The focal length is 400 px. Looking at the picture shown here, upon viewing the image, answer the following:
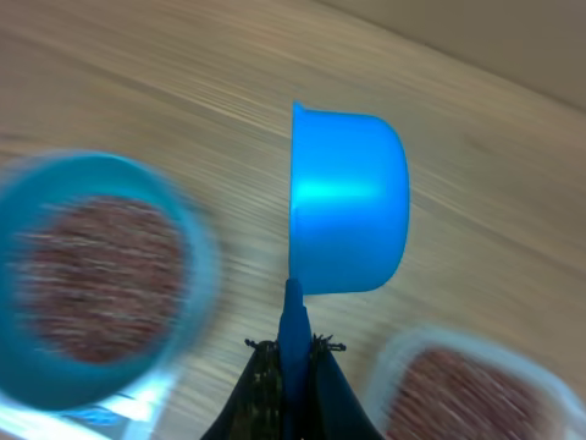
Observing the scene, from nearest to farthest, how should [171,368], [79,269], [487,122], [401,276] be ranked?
[79,269] → [171,368] → [401,276] → [487,122]

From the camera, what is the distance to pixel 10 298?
297mm

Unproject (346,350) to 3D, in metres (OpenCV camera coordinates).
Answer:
(0.047, 0.116, 0.351)

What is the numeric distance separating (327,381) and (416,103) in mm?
382

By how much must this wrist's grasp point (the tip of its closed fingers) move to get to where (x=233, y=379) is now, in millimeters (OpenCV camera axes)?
(-54, 104, 250)

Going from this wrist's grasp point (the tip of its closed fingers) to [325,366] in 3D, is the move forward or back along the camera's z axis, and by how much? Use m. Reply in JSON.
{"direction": "back", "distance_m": 0.018}

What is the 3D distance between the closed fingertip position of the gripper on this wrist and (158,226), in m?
0.245

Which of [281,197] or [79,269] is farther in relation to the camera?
[281,197]

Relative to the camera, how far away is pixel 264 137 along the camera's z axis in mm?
386

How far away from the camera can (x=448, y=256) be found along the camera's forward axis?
0.373 m

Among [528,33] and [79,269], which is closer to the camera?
[79,269]

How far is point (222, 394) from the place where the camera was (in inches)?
13.47

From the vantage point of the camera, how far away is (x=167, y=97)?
1.279 feet

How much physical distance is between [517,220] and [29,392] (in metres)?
0.423

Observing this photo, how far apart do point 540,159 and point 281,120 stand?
267mm

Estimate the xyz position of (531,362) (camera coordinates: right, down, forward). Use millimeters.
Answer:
(221, 132, 358)

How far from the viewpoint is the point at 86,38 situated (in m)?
0.398

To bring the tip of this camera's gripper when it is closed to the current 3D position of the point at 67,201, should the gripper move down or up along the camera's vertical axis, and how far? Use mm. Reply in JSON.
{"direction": "up", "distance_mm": 49}

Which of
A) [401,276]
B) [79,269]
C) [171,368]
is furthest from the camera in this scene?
[401,276]

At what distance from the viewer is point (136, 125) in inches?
15.07

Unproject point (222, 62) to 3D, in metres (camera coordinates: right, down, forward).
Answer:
(-0.070, -0.158, 0.399)

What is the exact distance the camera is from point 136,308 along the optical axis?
0.302 m

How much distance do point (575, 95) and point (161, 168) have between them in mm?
431

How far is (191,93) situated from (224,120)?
4.3 cm

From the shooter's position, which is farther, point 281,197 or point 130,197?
point 281,197

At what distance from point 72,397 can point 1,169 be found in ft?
0.764

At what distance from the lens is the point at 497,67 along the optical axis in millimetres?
411
